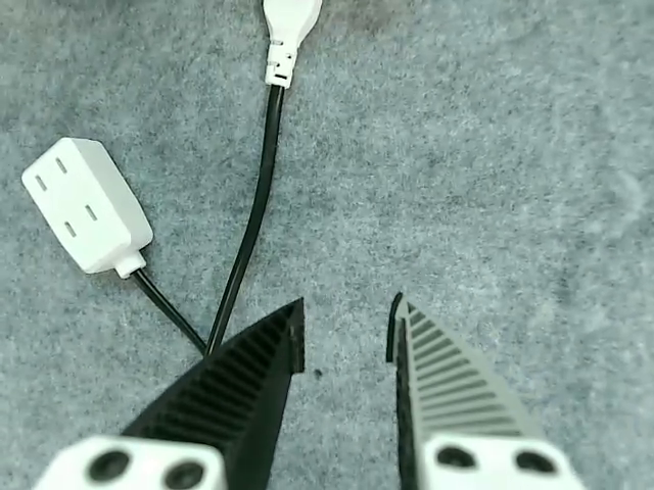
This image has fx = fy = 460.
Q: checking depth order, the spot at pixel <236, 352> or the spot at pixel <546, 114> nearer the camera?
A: The spot at pixel <236, 352>
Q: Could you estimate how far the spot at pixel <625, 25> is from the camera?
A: 139 millimeters
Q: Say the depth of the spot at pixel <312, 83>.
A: 160 millimeters
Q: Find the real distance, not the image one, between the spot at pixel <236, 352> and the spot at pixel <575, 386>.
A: 114 millimeters
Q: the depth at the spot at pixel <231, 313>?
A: 173 millimeters
